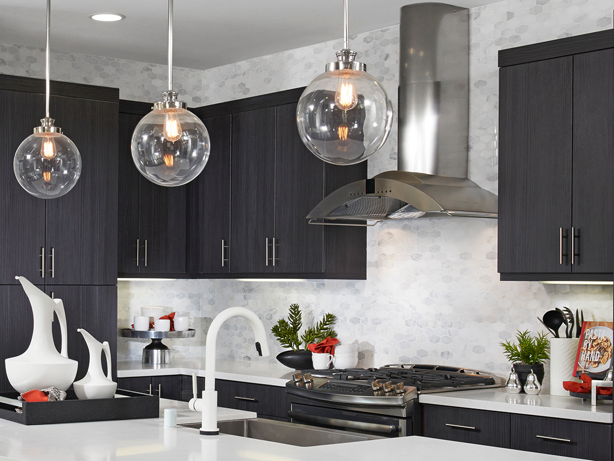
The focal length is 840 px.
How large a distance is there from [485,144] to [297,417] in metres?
1.65

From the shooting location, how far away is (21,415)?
280cm

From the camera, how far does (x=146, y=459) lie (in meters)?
2.17

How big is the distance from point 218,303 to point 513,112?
279cm

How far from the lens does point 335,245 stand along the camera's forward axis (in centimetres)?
470

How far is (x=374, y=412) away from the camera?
12.4ft

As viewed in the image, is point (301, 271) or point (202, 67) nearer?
point (301, 271)

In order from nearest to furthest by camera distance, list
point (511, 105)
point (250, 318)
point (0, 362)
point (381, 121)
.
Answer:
point (381, 121) → point (250, 318) → point (511, 105) → point (0, 362)

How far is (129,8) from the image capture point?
4.46 m

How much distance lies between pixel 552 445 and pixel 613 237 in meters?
0.87

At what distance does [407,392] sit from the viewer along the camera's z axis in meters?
3.65

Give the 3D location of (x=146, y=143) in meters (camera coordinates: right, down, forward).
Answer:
(-0.47, -0.25, 2.45)

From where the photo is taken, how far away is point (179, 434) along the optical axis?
101 inches

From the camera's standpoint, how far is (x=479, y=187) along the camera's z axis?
4196mm

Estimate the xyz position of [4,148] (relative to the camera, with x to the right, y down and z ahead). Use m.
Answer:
(-1.64, -0.45, 4.57)

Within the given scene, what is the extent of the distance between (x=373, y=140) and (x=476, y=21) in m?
2.56

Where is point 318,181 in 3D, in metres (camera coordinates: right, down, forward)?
(0.06, -0.27, 4.70)

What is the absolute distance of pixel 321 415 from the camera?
400 cm

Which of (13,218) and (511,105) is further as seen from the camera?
(13,218)

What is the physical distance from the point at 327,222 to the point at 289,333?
0.79m

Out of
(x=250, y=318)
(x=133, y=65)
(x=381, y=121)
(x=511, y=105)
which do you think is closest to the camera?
(x=381, y=121)

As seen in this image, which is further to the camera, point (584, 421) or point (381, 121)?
point (584, 421)

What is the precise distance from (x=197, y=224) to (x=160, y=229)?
24 centimetres
